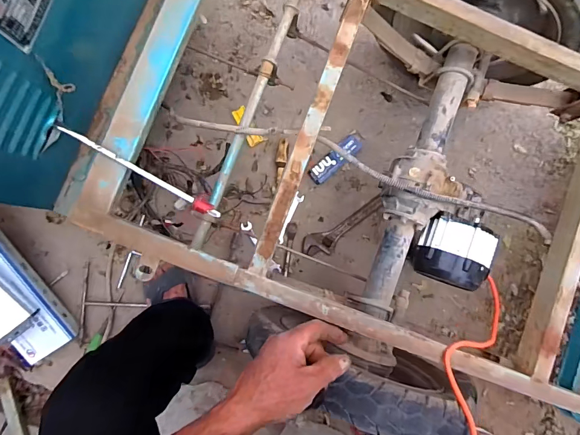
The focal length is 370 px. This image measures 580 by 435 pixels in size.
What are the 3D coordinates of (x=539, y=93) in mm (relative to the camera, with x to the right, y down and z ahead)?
(525, -260, 775)

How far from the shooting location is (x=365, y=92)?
0.96 metres

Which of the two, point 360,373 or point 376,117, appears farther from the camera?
point 376,117

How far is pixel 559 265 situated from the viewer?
0.63m

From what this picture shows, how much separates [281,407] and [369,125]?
76.9 cm

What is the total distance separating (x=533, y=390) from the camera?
594 mm

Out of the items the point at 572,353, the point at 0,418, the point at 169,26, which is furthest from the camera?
the point at 0,418

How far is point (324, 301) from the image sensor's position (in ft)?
1.92

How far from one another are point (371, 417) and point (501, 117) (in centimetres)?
86.2

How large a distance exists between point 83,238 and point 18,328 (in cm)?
22.4

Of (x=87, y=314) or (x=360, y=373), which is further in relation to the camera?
(x=87, y=314)

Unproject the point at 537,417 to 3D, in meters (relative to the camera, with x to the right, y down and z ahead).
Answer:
(0.647, 0.523, 0.962)

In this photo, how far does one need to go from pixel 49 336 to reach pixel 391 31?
39.05 inches

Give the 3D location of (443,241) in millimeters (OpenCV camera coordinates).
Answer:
(292, 45, 700)

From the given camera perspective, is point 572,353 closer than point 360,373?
No

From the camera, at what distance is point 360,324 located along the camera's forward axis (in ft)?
1.93

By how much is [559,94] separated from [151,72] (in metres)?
0.78

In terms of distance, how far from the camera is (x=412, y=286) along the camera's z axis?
94.8 cm

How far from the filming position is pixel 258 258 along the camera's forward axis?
0.58 meters

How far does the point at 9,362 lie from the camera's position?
823mm

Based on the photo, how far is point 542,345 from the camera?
0.62 meters

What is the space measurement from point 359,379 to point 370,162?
1.956 feet

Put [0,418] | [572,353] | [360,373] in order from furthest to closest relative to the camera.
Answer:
[0,418], [572,353], [360,373]
